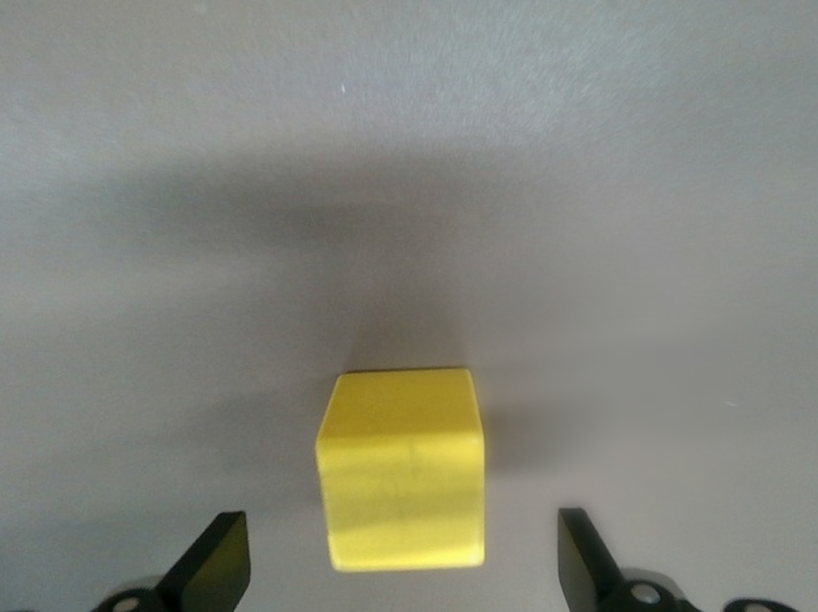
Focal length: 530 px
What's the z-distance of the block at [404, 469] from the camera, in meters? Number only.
0.157
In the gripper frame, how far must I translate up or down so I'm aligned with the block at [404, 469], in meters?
0.018 up
